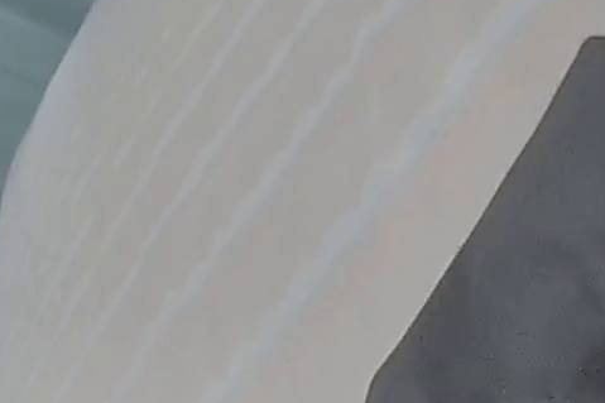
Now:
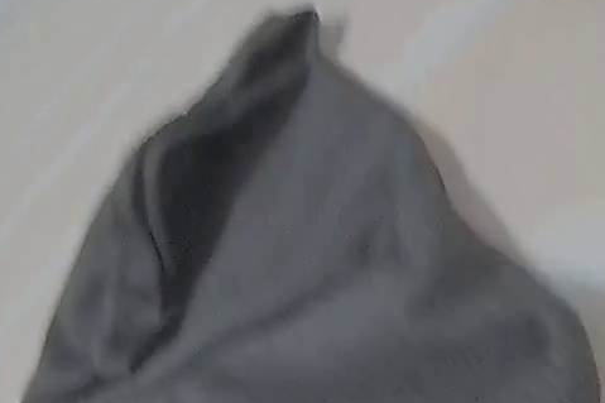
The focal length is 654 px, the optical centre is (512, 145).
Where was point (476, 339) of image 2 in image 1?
out of view
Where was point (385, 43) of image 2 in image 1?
out of view
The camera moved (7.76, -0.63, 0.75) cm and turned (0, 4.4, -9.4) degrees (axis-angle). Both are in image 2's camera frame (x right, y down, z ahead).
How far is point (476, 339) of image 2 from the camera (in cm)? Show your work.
In image 1: out of view, so can't triangulate
Depth by eye ~ 10.7 cm
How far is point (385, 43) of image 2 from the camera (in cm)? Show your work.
In image 1: out of view, so can't triangulate
Depth by eye ~ 17.6 cm
